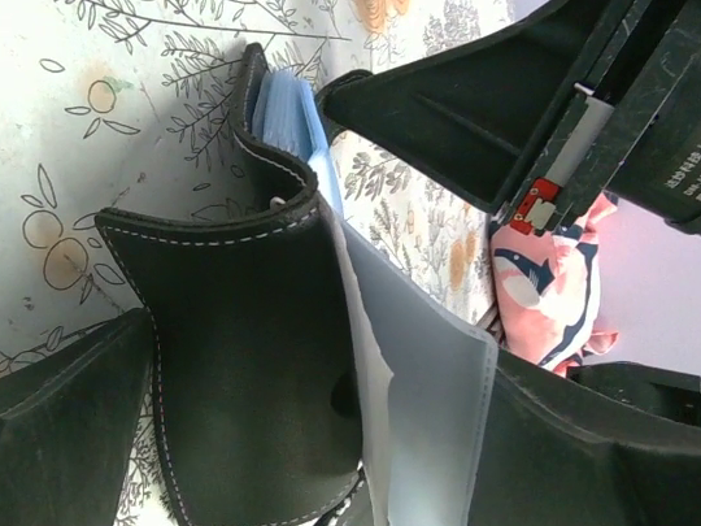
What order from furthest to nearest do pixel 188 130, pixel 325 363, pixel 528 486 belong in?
pixel 188 130 → pixel 325 363 → pixel 528 486

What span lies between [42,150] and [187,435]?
7.9cm

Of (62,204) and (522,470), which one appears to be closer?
(522,470)

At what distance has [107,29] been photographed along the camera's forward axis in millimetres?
131

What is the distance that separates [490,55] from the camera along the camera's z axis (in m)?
0.199

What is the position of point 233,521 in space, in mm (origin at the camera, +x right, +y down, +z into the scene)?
(-33, 73, 156)

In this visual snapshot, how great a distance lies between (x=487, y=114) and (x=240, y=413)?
0.447 ft

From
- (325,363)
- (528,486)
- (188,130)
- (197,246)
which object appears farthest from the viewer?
(188,130)

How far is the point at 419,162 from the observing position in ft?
0.714

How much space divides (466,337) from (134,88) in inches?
4.07

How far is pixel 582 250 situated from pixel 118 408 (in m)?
0.480

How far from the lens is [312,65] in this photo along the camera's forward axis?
0.222m

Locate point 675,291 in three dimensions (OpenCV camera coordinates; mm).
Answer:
(344, 30, 626)

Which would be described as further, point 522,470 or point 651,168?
point 651,168

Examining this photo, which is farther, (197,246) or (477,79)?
(477,79)

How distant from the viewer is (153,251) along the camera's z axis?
4.43 inches

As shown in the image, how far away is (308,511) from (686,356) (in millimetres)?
606

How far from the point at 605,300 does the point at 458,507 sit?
607 mm

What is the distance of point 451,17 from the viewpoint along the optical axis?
388 mm

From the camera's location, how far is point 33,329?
4.64 inches

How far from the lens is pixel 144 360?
13.8 cm

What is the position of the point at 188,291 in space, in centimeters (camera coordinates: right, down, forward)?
(-3.5, 0.6, 11.7)

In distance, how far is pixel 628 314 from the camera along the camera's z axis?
25.66 inches
